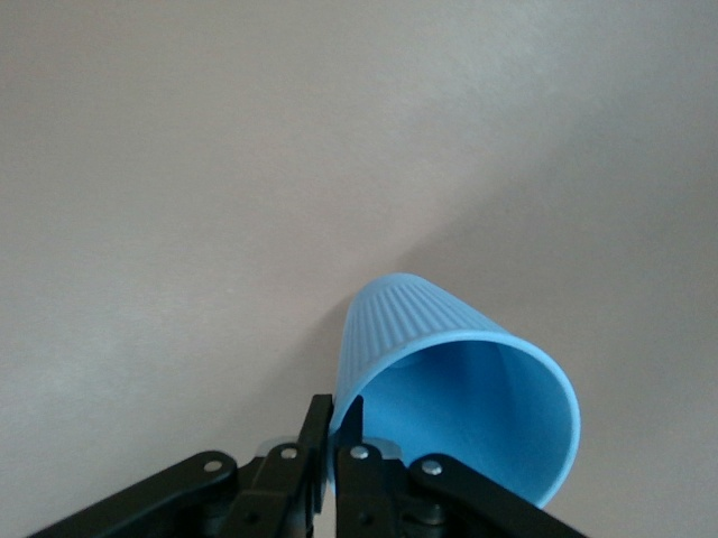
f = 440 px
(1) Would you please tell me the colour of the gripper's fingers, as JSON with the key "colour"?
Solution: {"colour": "black"}
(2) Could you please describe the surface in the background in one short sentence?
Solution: It is a plain, smooth, light greyish surface with soft shadows on it.
(3) So how far away from us is the blue cup seen at (459, 387) in this picture, in centimeters?
Solution: 22.5
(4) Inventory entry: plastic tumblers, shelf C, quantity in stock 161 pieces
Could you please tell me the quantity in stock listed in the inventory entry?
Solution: The entry lists 161 pieces in stock.
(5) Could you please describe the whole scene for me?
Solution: A light blue cup with a ribbed outside lies tilted with its open end towards the camera, against a plain greyish surface. The black fingers of a gripper reach in from the bottom edge and are at the cup's rim. Nothing else is on the surface in view.
